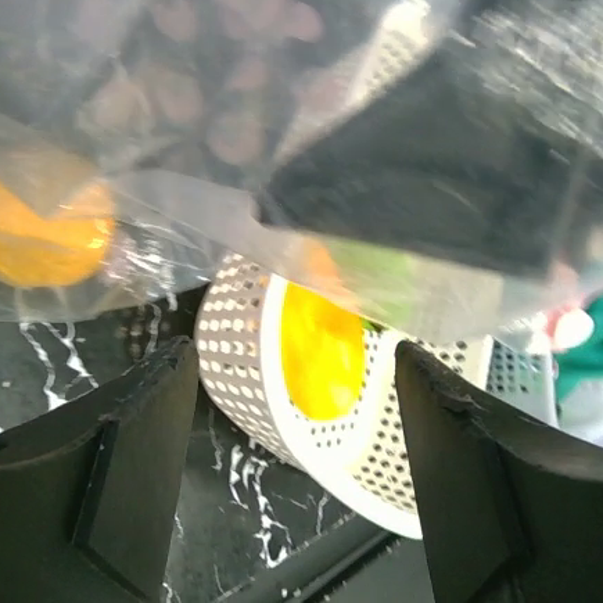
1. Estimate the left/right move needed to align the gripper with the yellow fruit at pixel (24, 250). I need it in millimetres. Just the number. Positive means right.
-111
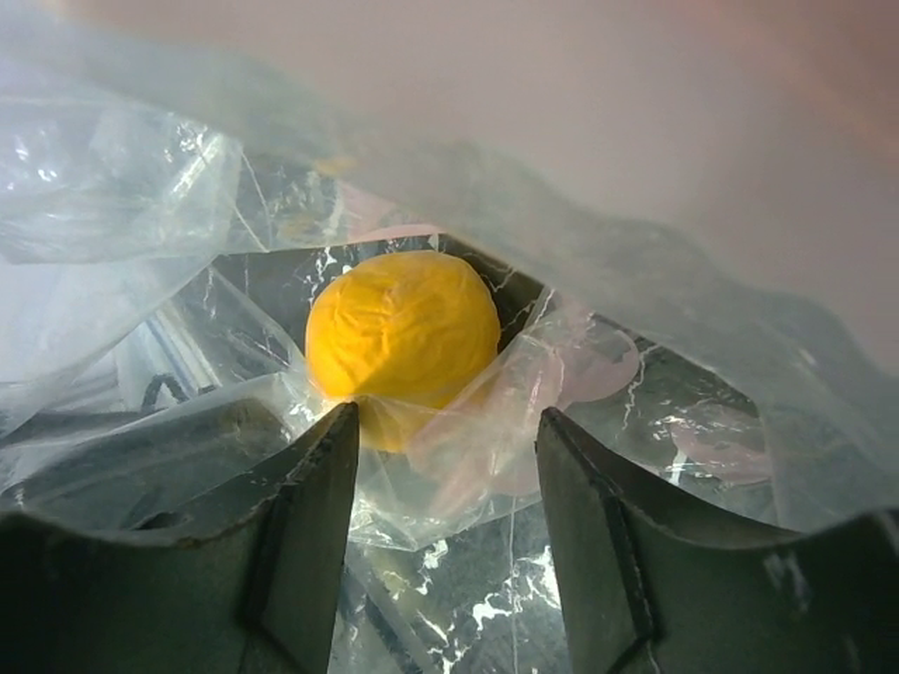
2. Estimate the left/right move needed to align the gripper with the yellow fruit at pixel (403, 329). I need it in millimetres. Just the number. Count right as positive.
-11
